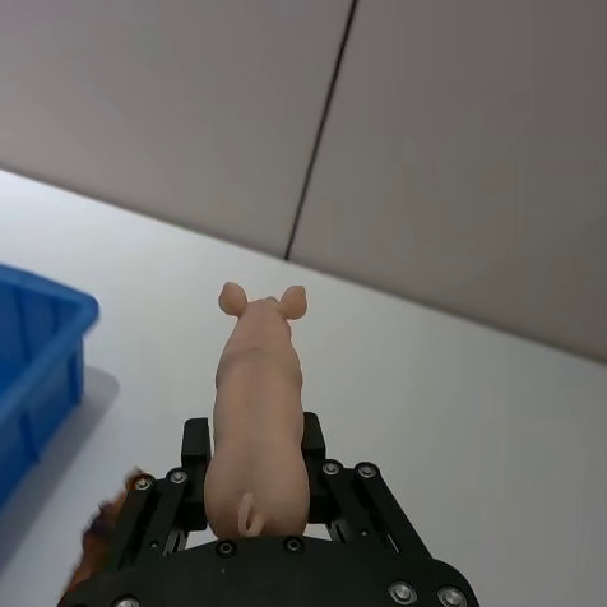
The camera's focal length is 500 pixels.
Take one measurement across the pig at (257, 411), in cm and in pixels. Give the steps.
True size ≈ 2.7 cm
Endpoints: (214, 411), (301, 411)
Apparent size = 301 - 214 = 87 px
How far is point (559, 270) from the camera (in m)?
0.417
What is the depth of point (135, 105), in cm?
46.2
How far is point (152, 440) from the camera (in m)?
0.310
